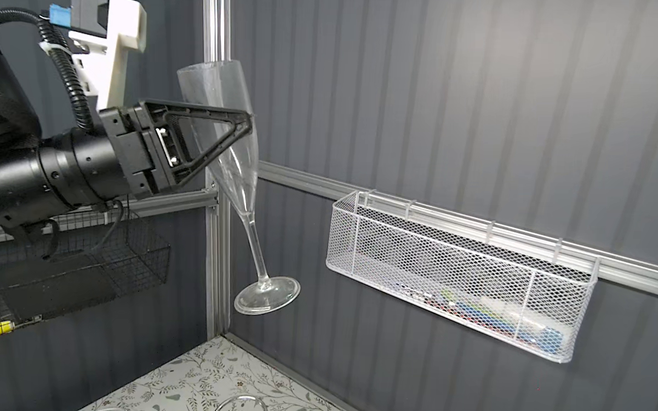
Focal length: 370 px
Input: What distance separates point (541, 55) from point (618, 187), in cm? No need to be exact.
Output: Roughly 20cm.
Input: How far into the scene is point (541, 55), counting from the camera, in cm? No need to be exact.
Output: Roughly 53cm.
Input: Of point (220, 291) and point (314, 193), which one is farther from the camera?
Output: Point (220, 291).
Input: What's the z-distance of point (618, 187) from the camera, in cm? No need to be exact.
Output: Roughly 49cm.
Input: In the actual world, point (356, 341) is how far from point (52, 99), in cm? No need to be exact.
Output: Roughly 72cm.
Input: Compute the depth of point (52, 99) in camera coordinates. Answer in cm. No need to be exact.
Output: Roughly 67cm.
